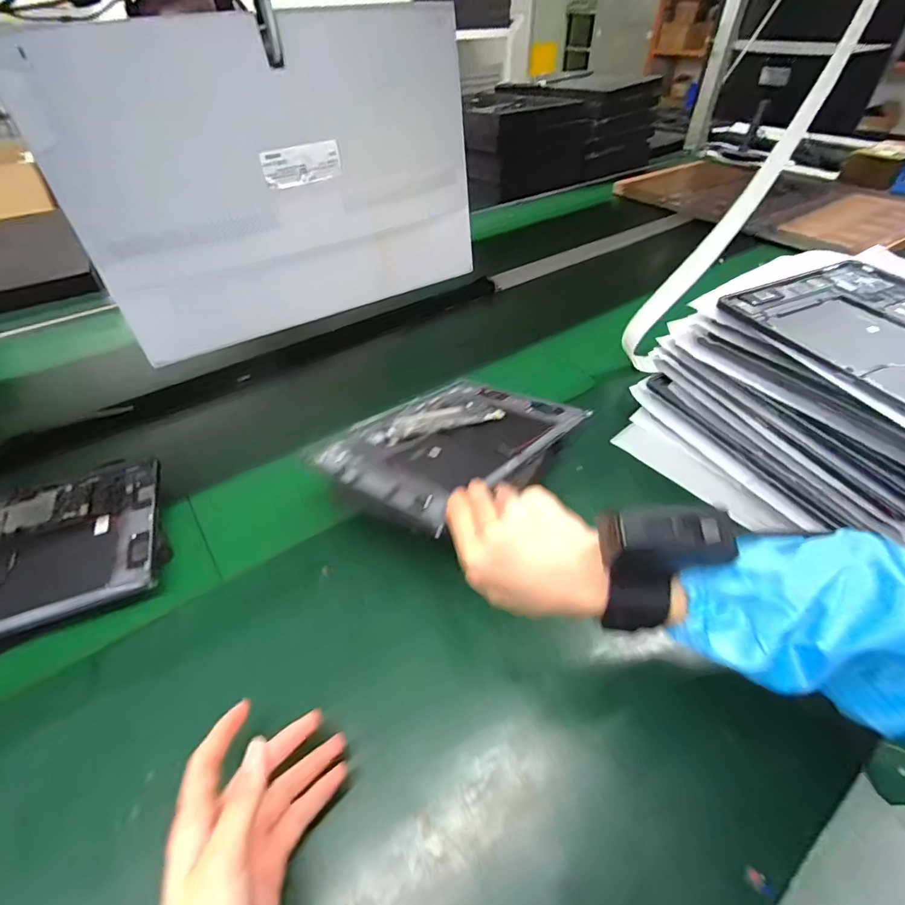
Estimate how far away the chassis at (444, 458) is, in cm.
45.9
